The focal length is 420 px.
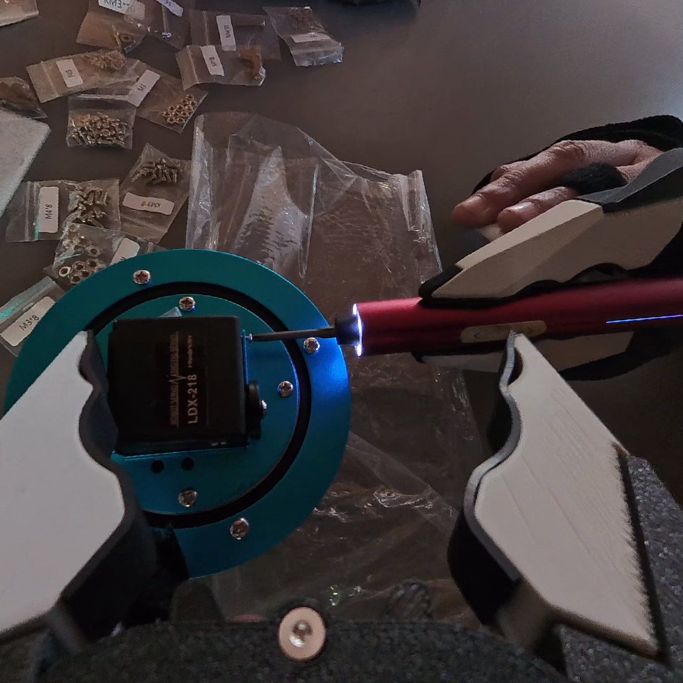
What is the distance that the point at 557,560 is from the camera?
0.066 metres

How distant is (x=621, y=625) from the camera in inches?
2.29

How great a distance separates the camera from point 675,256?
18.4 centimetres

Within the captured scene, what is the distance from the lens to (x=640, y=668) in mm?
54

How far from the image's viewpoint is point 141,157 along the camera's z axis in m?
0.259

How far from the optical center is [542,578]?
0.063 m

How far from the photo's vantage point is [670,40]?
432 millimetres

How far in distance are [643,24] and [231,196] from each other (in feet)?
1.431

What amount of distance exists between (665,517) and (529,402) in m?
0.032

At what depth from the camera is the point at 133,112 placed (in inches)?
10.59

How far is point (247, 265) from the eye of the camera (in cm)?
16.9

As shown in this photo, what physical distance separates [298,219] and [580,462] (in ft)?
0.733

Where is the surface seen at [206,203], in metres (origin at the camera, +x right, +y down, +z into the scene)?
(-0.083, -0.082, 0.249)

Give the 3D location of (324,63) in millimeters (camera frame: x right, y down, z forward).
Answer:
(-17, -206, 324)

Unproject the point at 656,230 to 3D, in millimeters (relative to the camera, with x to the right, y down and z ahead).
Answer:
(114, -40, 169)

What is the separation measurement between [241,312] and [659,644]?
0.142 meters
